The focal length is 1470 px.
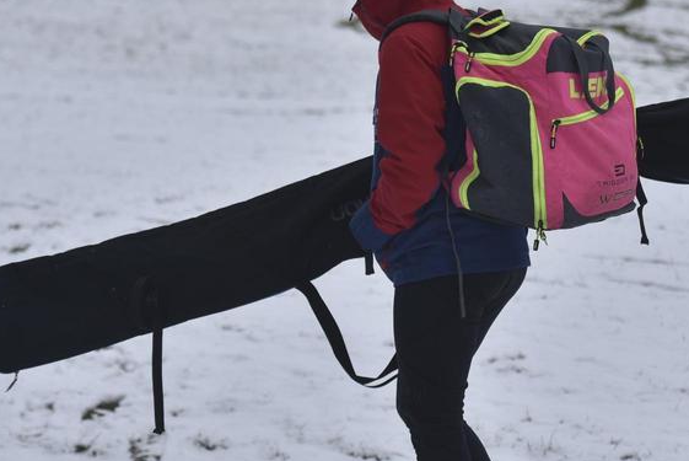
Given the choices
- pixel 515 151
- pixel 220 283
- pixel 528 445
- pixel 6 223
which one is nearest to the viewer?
pixel 515 151

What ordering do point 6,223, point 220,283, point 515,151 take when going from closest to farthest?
1. point 515,151
2. point 220,283
3. point 6,223

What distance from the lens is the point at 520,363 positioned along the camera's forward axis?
6.42 meters

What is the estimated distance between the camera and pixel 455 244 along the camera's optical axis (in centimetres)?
355

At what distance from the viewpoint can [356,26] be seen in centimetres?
2060

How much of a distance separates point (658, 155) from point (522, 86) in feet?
2.49

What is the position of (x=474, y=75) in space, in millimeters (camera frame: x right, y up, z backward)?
(308, 365, -3460)

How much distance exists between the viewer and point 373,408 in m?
6.02

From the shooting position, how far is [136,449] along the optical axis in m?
5.66

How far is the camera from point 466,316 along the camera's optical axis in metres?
3.62

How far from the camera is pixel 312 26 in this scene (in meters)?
20.6

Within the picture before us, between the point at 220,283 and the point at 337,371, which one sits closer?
the point at 220,283

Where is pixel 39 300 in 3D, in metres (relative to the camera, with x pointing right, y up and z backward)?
(-0.87, -0.20, -4.19)

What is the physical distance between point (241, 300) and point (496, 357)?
8.39ft

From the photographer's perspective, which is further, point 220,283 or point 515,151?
point 220,283

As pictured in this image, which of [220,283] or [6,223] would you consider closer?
[220,283]

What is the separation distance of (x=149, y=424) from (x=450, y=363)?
250 cm

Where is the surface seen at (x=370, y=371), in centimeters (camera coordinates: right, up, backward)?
(11, -62, -649)

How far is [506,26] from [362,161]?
2.47 feet

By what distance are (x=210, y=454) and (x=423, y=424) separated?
81.3 inches

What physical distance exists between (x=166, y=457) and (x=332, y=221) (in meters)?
1.85

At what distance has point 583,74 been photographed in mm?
3532

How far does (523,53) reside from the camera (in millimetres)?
3489
